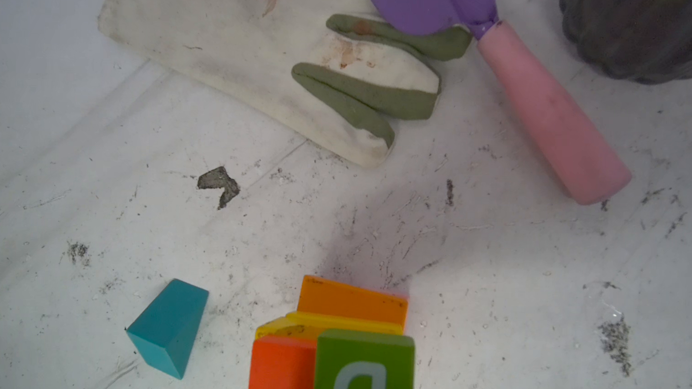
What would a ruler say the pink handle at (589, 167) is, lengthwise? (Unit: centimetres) 10.0 cm.
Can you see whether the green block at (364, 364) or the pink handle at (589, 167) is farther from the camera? The pink handle.
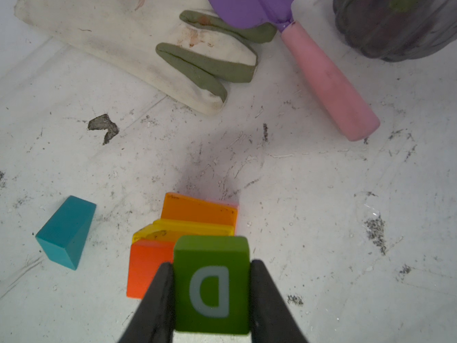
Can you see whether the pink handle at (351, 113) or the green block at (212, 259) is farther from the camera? The pink handle.
